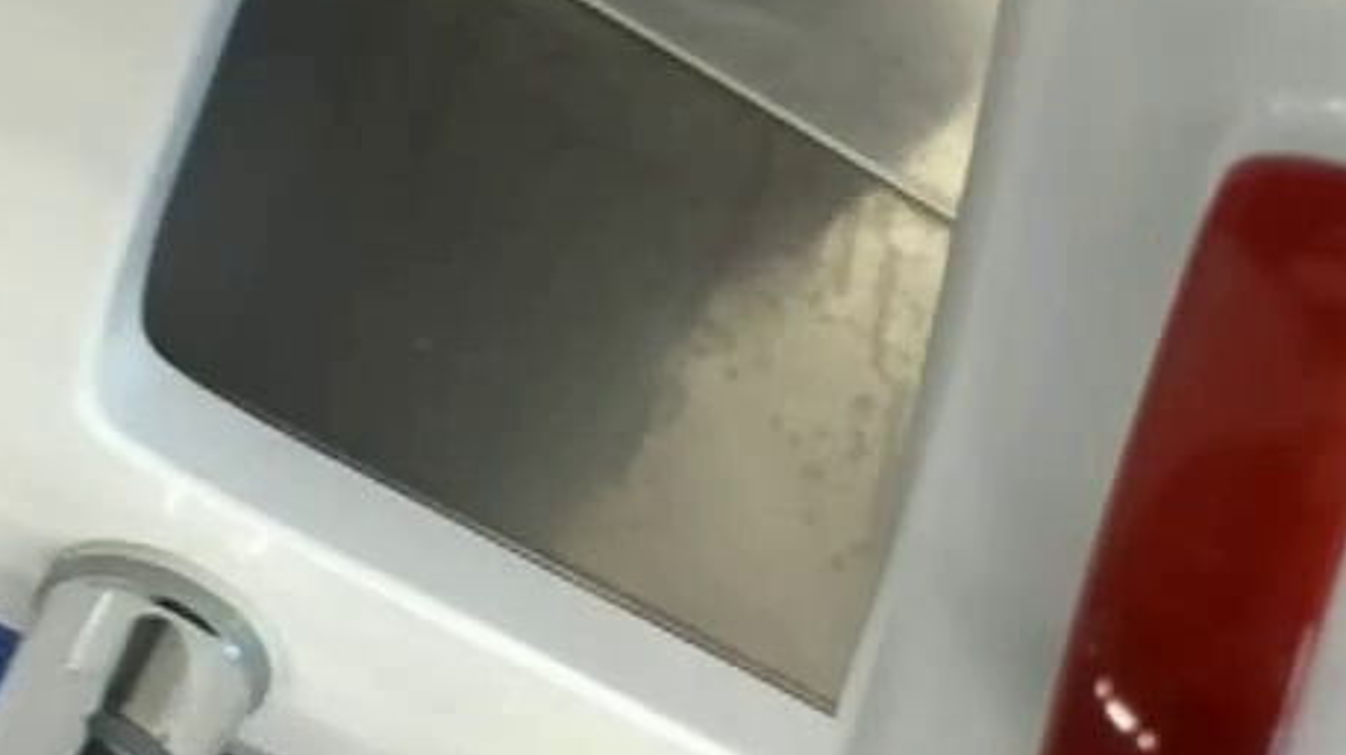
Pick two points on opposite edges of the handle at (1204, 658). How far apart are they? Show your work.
Actual size ≈ 1.6 cm
Endpoints: (1074, 623), (1298, 684)
Size in pixels = √((1298 - 1074)² + (684 - 623)²) = 232 px
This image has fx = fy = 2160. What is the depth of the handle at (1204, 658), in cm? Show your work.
Distance from the camera = focal length · actual size / size in pixels = 2160 · 1.6 / 232 = 14.9 cm
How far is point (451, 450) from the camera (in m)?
0.398
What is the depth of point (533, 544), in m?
0.396
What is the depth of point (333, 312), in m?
0.402
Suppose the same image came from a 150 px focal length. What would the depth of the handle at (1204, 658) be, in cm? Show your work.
Distance from the camera = focal length · actual size / size in pixels = 150 · 1.6 / 232 = 1.0 cm
